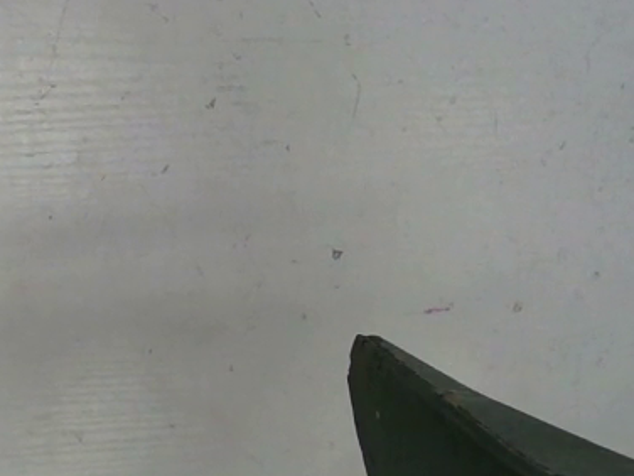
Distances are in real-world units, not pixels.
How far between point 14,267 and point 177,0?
5.14 inches

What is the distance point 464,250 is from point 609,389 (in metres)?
0.106

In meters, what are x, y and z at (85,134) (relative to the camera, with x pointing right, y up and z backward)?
(-0.096, 0.043, -0.292)

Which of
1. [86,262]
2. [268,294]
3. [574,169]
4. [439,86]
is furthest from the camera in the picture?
[574,169]

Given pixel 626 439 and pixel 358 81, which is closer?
pixel 358 81

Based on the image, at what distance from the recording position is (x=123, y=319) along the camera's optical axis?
0.994 feet

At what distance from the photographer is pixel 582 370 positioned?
1.261 ft

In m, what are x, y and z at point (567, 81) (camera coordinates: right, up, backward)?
(0.112, 0.072, -0.370)

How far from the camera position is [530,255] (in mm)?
370

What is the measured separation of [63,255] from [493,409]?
0.226 m

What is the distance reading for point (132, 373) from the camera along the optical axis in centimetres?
30.6

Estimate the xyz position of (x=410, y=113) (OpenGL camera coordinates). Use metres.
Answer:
(0.039, 0.055, -0.344)

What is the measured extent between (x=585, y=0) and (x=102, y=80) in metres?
0.226

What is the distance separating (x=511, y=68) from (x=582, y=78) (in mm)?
37

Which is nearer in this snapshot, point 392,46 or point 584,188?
point 392,46

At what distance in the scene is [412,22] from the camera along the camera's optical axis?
13.43 inches

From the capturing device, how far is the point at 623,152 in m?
0.383

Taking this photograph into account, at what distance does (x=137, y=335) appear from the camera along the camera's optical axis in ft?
1.002

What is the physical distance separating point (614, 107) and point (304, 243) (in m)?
0.164

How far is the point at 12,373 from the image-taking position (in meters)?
0.287

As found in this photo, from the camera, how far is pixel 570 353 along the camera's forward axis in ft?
1.251

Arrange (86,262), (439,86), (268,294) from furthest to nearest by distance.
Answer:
(439,86), (268,294), (86,262)
